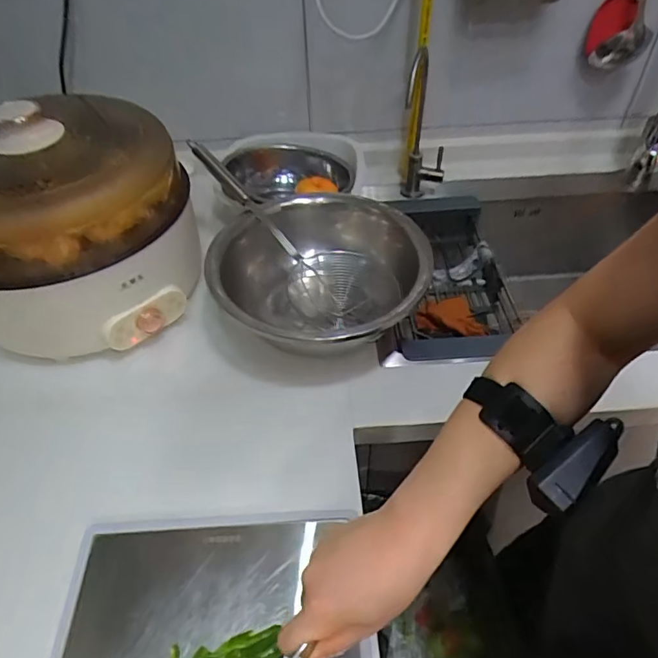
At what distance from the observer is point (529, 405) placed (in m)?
0.349

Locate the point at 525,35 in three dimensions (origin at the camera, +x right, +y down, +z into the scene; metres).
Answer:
(0.314, -0.468, 0.817)

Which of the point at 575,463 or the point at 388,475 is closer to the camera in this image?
the point at 575,463

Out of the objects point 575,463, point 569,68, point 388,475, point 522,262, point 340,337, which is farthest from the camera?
point 522,262

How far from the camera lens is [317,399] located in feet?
2.111

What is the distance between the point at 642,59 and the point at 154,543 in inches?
41.23

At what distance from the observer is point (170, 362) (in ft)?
2.204

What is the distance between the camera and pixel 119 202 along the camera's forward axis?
0.607 meters

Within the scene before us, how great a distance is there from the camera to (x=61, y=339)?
642 millimetres

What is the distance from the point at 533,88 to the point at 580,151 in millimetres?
158

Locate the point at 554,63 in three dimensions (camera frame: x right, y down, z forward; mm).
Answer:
(386, -455, 877)

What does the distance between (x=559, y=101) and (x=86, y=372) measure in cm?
90.3

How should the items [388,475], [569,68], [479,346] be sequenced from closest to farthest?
[479,346] → [388,475] → [569,68]

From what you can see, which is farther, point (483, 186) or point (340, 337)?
point (483, 186)

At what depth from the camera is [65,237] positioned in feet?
1.952

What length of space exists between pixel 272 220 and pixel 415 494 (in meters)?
0.493

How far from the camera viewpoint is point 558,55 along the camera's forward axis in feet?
2.842

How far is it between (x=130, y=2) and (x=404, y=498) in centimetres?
76.6

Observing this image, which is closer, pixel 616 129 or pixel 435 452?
pixel 435 452

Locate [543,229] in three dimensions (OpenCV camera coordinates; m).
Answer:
(0.412, -0.191, 0.980)

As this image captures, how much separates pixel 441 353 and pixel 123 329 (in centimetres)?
42.1

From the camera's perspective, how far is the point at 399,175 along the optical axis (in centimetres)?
97.1

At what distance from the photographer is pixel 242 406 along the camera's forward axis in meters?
0.641
